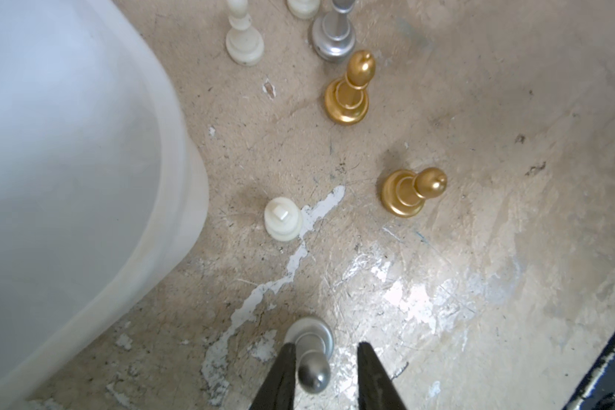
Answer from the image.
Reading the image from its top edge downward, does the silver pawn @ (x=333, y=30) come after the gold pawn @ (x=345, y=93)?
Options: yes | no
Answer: no
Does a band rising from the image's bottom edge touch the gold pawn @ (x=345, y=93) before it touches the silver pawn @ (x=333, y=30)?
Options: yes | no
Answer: yes
